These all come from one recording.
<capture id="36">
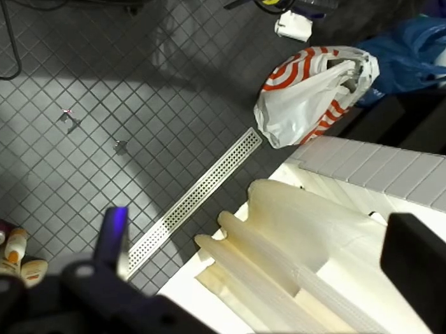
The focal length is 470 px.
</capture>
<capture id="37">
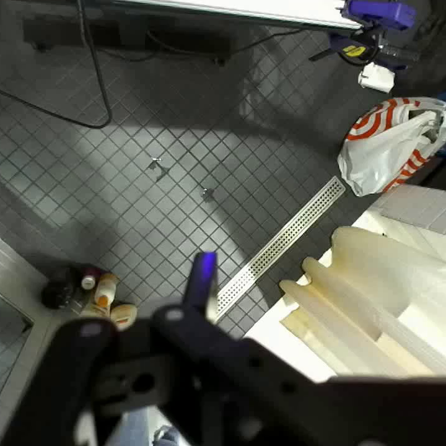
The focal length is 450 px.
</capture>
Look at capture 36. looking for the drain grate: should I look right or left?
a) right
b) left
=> b
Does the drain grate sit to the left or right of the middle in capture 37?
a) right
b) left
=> a
